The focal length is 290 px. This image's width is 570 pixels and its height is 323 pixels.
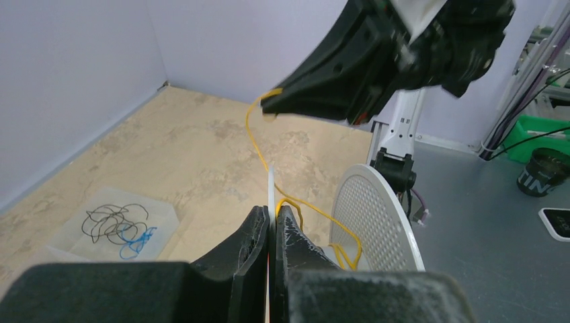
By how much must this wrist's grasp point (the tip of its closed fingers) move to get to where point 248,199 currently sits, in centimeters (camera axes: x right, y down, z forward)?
(-8.5, 5.5, 50.9)

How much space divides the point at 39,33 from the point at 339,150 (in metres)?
0.735

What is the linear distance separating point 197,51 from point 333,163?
559 millimetres

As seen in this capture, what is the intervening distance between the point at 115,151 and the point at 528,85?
1.012m

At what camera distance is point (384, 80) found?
0.236 m

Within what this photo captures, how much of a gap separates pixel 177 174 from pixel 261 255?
2.206 ft

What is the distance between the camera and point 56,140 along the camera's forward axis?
71.1 centimetres

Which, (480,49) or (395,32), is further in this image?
(480,49)

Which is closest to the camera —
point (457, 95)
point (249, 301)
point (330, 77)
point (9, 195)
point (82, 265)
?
point (82, 265)

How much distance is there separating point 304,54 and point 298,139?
0.235m

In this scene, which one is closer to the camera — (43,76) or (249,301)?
(249,301)

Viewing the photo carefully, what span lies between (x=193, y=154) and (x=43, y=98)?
0.353 meters

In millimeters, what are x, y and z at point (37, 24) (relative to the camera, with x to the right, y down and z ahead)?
(-537, -297, 610)

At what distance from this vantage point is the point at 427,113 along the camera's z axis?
78.3cm

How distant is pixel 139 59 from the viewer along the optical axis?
889mm

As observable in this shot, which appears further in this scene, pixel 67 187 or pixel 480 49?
pixel 67 187

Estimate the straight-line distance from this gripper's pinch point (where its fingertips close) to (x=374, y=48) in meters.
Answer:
0.138

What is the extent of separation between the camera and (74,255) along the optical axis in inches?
20.94

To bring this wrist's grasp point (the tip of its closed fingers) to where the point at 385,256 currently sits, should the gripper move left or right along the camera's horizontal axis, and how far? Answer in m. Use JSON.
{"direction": "right", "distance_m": 0.058}

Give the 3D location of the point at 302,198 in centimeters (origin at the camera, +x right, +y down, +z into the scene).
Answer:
(3.1, 7.9, 66.2)

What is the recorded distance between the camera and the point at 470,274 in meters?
0.537

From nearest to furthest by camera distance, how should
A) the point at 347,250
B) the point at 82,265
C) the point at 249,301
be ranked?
the point at 82,265
the point at 249,301
the point at 347,250

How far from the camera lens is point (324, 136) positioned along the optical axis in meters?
0.823

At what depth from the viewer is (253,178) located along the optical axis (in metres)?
0.703

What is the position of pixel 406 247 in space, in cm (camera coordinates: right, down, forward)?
(5.2, 3.7, 12.8)

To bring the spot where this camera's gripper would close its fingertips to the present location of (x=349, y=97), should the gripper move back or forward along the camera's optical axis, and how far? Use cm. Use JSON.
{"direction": "forward", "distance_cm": 10.8}

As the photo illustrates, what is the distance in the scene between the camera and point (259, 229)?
0.107m
